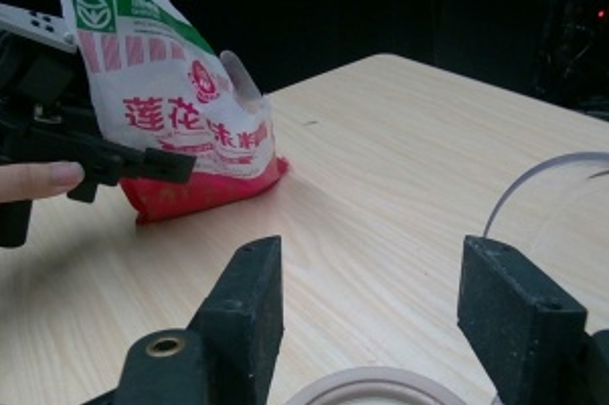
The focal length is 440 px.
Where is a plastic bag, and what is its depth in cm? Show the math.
Location: (179, 102)
Opposite edges: (97, 118), (243, 70)
Size in pixels = sqrt((243 - 97)^2 + (118 - 70)^2) = 154 px
True size: about 11.3 cm
Distance from the camera = focal length * true size / size in pixels = 440 * 11.3 / 154 = 32.3 cm
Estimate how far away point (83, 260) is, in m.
0.35
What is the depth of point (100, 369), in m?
0.28
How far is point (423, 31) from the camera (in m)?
1.46
